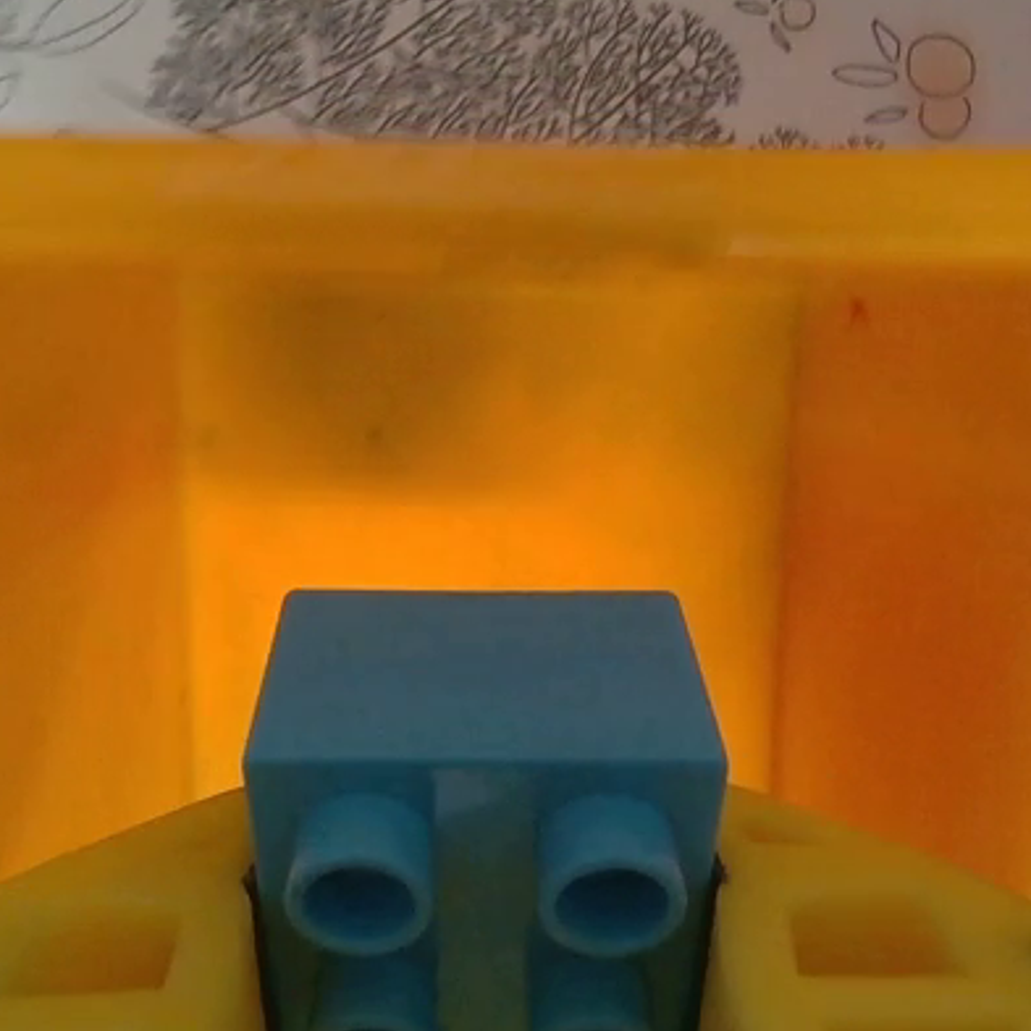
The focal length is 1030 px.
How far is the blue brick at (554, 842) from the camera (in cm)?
7.1
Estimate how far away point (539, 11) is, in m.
0.159
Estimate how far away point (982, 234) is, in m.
0.089
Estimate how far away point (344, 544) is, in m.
0.166
